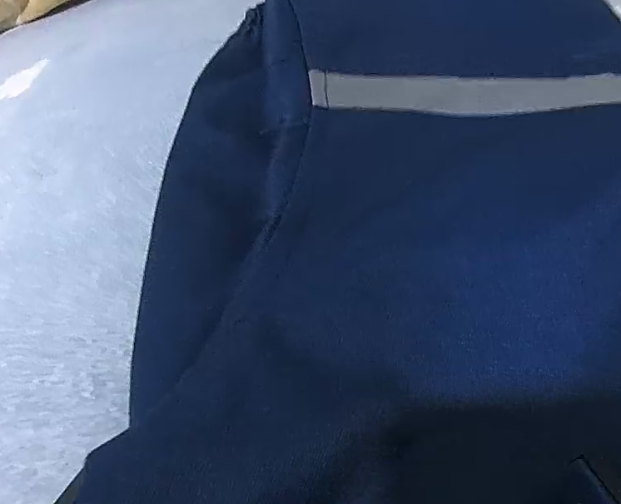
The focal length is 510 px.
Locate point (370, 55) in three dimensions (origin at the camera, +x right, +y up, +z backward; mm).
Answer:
(23, 82, -202)

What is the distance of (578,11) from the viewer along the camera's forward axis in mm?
240

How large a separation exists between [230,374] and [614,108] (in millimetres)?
181

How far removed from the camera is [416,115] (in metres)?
0.176

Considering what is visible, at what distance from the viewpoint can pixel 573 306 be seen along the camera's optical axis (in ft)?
0.397

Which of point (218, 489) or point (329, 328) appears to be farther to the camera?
point (329, 328)

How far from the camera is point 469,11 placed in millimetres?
230

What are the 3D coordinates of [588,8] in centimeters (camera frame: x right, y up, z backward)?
(15.7, 14.8, -24.5)

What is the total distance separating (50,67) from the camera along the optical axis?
0.422 m

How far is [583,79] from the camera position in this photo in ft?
0.637

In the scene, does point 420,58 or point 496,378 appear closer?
point 496,378

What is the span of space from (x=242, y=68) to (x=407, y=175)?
102mm

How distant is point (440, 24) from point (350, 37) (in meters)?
0.046

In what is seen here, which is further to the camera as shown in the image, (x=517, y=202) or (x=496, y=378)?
(x=517, y=202)

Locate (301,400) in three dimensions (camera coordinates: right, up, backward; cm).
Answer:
(-0.2, -3.1, -10.6)

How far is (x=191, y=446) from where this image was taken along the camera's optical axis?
0.319 ft

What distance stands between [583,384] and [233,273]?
9.5 cm

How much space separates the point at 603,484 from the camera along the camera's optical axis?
0.081 meters

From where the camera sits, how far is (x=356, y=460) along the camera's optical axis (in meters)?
0.099

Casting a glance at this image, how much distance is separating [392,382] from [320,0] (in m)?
0.196

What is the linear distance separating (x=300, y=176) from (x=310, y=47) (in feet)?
0.260

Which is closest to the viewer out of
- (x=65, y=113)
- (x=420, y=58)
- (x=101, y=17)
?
(x=420, y=58)

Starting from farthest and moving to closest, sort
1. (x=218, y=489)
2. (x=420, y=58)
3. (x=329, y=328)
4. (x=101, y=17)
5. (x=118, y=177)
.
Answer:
(x=101, y=17), (x=118, y=177), (x=420, y=58), (x=329, y=328), (x=218, y=489)
